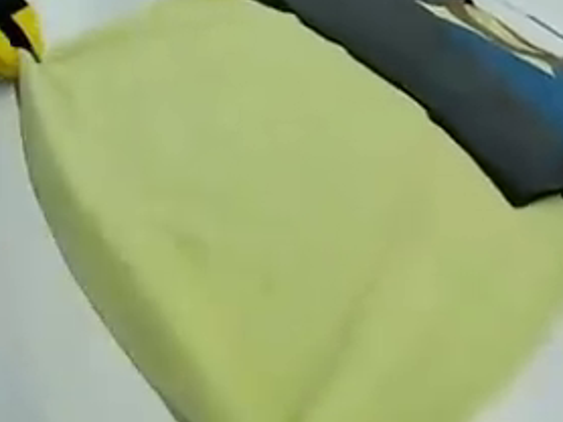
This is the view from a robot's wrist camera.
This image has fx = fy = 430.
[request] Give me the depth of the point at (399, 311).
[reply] 150 mm
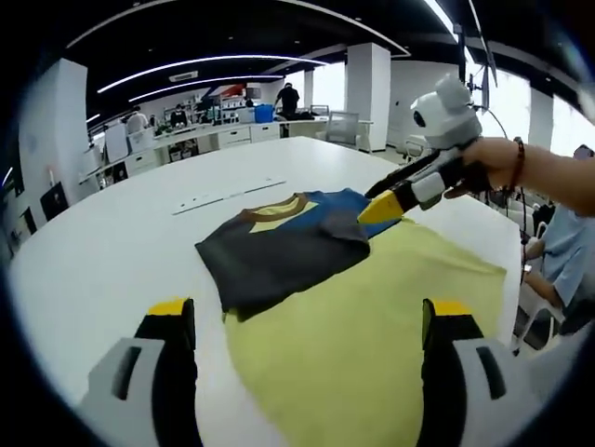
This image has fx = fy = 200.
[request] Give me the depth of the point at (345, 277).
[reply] 233 mm
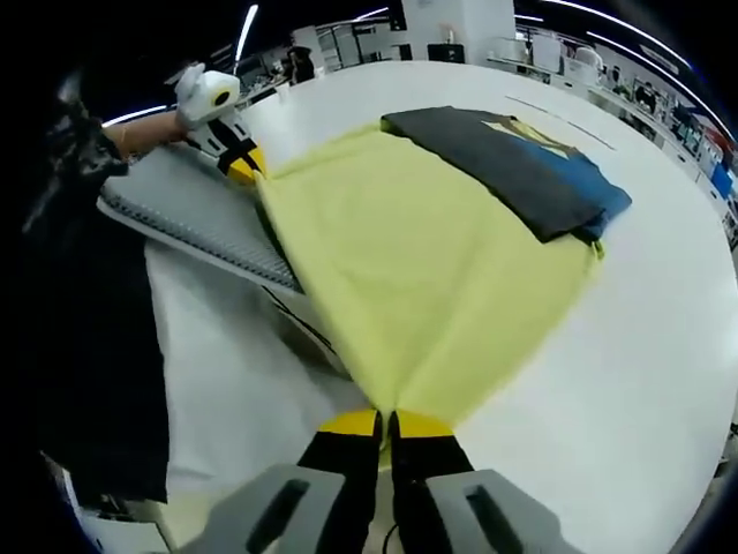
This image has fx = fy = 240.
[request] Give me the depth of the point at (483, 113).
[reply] 295 mm
